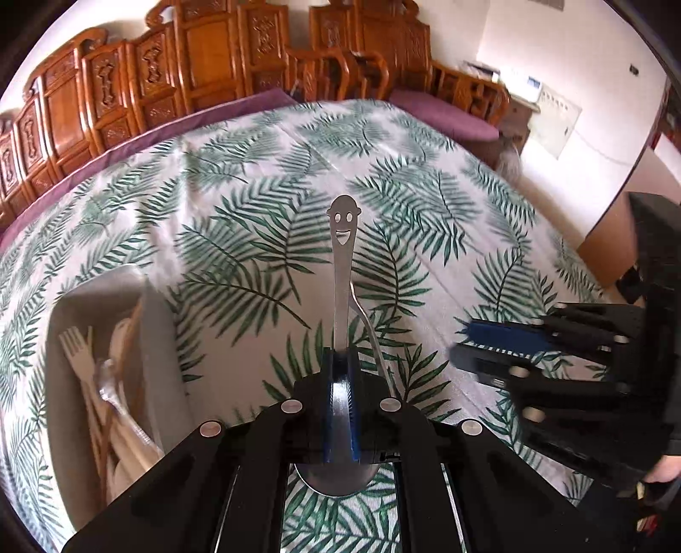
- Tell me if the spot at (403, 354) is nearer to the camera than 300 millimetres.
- Yep
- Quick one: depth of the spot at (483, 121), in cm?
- 89.2 centimetres
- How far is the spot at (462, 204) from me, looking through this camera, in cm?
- 30.8 centimetres
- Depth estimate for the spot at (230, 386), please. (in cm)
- 16.7 centimetres
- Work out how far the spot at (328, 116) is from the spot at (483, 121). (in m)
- 0.924 metres
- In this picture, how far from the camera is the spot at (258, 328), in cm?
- 19.4 centimetres
